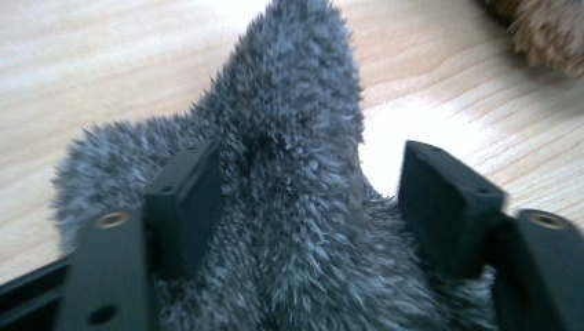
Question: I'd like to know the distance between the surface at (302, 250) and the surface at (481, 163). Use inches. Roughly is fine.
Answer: 4 inches

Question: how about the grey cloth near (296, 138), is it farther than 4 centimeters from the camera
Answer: yes

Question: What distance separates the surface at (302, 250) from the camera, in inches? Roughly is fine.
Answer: 3 inches

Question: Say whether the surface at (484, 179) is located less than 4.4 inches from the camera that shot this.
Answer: yes

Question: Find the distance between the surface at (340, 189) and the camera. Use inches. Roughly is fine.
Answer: 3 inches

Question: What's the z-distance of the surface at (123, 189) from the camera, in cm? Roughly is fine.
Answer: 10 centimeters

